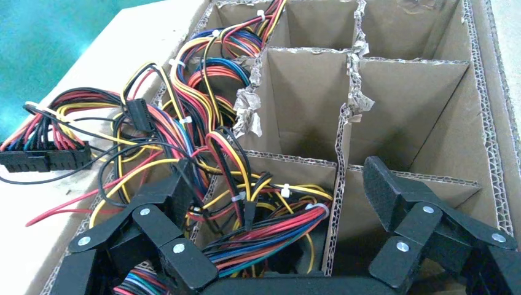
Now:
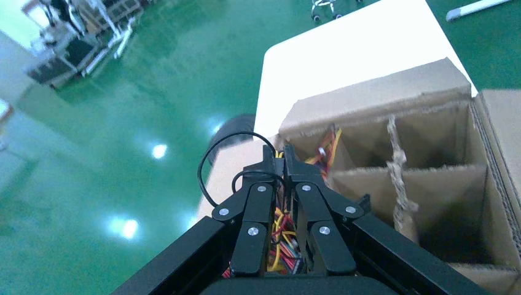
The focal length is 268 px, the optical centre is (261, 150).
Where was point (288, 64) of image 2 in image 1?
out of view
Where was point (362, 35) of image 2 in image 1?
out of view
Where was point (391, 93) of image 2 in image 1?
out of view
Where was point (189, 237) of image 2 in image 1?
on the gripper
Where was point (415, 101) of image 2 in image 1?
out of view
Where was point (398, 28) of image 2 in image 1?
out of view
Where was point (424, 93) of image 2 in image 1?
out of view
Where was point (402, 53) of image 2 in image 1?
out of view
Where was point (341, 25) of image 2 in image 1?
out of view
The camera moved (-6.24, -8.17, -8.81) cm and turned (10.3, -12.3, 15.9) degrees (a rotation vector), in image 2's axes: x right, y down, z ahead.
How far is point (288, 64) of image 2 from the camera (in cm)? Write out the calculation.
Same point in image 1: out of view, so can't triangulate
Estimated depth ≈ 96.6 cm
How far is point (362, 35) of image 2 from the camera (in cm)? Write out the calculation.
Same point in image 1: out of view, so can't triangulate
Estimated depth ≈ 86.6 cm
